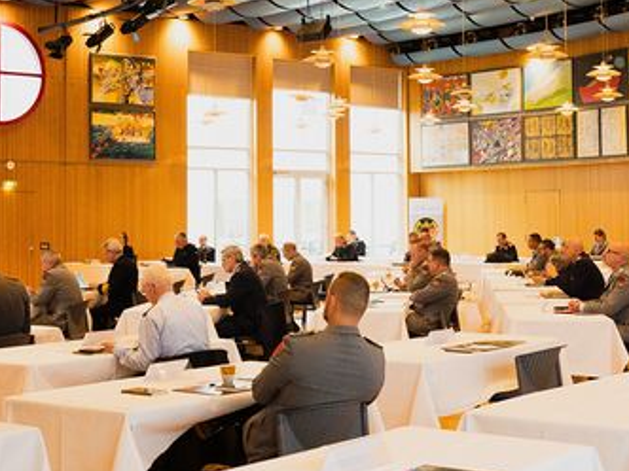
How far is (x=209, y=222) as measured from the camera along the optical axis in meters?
24.2

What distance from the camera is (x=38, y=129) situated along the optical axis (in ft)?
69.9

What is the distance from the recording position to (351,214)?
87.1ft

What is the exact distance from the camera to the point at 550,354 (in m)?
6.49

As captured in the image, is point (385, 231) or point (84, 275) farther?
point (385, 231)

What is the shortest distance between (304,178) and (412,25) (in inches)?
464

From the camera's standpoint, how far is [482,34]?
2487 cm

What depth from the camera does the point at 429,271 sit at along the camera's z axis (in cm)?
1034

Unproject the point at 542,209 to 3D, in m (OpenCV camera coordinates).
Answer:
(5.18, -0.61, 25.18)

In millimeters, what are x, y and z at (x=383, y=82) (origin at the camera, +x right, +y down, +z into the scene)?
(1686, -3755, 26973)

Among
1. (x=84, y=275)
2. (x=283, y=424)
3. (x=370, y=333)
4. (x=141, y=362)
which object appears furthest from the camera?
(x=84, y=275)

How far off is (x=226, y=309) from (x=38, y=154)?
11.1 meters

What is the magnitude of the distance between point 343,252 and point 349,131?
5792 millimetres

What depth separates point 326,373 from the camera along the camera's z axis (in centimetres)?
490

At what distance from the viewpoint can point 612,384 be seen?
570 centimetres

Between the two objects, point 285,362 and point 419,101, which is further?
point 419,101

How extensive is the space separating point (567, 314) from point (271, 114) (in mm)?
15891

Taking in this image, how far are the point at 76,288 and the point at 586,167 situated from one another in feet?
53.8

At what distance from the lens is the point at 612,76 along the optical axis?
804 inches

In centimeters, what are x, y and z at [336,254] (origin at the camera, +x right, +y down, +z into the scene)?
(42, 37, 2146)

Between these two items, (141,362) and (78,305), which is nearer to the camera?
(141,362)

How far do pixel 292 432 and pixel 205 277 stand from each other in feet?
45.5

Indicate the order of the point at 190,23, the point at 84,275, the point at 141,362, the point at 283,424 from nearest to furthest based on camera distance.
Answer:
the point at 283,424
the point at 141,362
the point at 84,275
the point at 190,23
